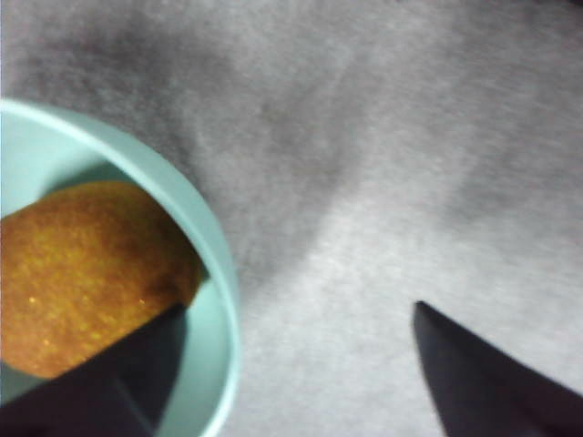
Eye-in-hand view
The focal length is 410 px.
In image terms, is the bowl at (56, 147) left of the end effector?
yes

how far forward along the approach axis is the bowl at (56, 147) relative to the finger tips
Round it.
roughly 1 inch

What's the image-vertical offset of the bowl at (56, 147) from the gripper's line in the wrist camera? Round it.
2 inches up

